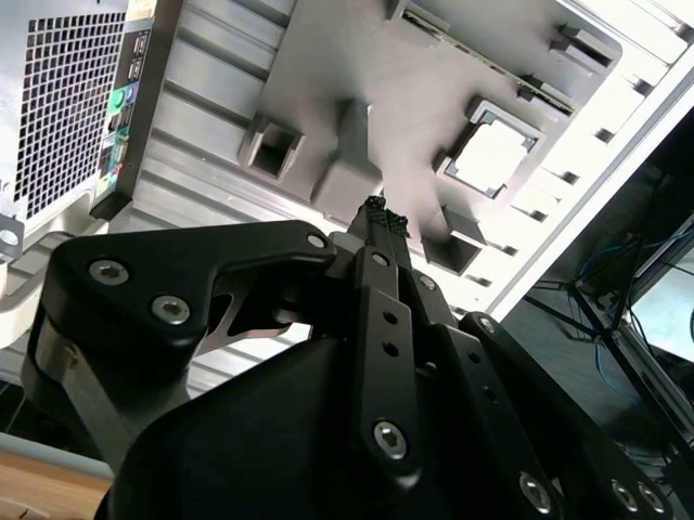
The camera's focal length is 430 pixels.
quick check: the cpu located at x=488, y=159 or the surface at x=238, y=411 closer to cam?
the surface at x=238, y=411

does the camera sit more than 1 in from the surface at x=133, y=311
yes

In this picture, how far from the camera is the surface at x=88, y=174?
0.291 m

